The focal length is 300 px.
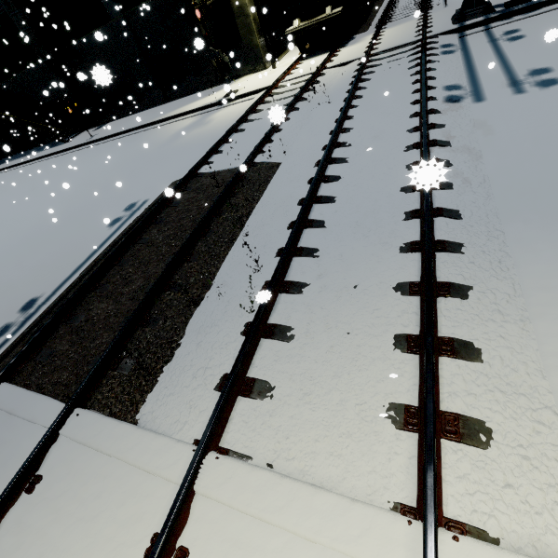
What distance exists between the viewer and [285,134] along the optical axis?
9.57 m

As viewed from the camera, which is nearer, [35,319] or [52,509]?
[52,509]

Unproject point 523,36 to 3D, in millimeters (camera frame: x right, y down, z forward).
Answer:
(7425, -7362, 9216)

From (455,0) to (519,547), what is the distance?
71.7 feet

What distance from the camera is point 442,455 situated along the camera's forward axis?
2532 millimetres

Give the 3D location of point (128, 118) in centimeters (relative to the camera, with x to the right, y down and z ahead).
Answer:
(-1127, -1195, 2225)

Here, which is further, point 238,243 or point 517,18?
point 517,18

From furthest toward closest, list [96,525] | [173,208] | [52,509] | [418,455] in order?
[173,208] > [52,509] > [96,525] > [418,455]

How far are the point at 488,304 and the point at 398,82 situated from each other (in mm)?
8823

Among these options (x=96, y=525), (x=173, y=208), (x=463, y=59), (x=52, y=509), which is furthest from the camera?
(x=463, y=59)

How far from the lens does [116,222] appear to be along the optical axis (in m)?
9.23

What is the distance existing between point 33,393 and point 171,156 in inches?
408

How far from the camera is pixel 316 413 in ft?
10.2

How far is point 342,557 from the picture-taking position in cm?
225

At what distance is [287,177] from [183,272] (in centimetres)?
348

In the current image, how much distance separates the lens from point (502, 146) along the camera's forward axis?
5.67 meters

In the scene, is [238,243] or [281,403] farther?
[238,243]

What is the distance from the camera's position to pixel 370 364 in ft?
10.8

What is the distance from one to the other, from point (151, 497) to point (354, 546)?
200 centimetres

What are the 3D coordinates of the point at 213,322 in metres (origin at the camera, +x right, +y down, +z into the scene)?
(-1.01, 0.68, 4.59)

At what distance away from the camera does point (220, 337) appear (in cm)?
426

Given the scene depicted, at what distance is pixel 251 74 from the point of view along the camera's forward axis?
726 inches

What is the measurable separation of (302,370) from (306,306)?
964mm
